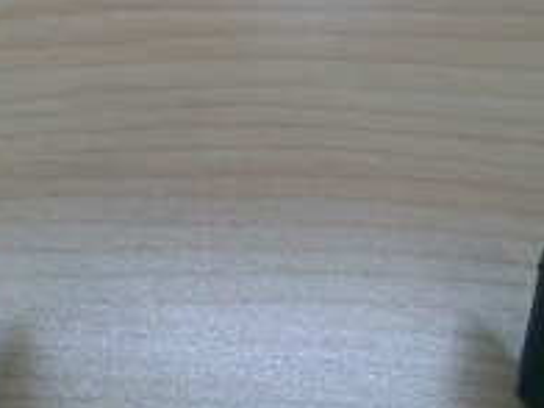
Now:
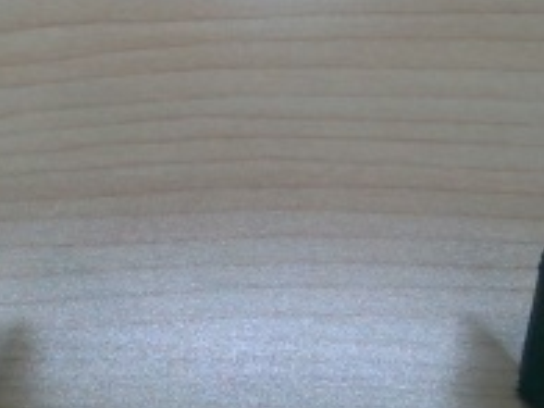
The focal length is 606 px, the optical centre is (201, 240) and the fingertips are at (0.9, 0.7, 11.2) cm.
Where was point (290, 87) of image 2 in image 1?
[348, 79]
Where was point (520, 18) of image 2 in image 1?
out of view
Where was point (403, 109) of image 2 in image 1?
[461, 106]
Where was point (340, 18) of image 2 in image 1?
[399, 13]
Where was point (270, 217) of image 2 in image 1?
[327, 206]
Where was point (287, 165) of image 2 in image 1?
[343, 155]
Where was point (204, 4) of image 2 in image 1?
out of view
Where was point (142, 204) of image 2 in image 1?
[201, 186]
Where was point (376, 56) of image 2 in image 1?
[434, 53]
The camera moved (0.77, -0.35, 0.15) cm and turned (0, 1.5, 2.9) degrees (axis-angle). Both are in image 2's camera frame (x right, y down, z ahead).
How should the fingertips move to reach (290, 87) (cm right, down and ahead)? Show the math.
In image 1: (348, 79)
Lens distortion: small
With the camera's turn undone = (348, 79) rotated by (0, -1.5, -2.9) degrees = (323, 73)
Parallax in x = 323 − 290 = 33 px
Pixels from centre = 323 − 201 = 122 px
Depth = (focal length × move right − pixels from centre × move ahead) / parallax = (606 × 0.77 − 122 × 0.15) / 33 = (466.62 − 18.3) / 33 = 448.32 / 33 = 13.6 cm
Right of the camera = (x − centre x) × depth / focal length = (290 − 201) × 13.6 / 606 = 2.0 cm
Down from the camera = (y − centre y) × depth / focal length = (87 − 240) × 13.6 / 606 = -3.4 cm
Offset = (right, down, depth) − fingertips = (2.0, -3.4, 13.6) − (0.9, 0.7, 11.2) = (1.1, -4.1, 2.4) cm
Between the fingers? no
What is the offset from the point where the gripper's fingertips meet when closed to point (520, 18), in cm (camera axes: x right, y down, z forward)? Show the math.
In image 1: out of view, so can't triangulate
Depth by eye ≈ 14.2 cm
Right of the camera ≈ 7.6 cm
Down from the camera ≈ -5.3 cm
Offset = (right, down, depth) − fingertips = (7.6, -5.3, 14.2) − (0.9, 0.7, 11.2) = (6.7, -6.0, 3.0) cm
Between the fingers? no
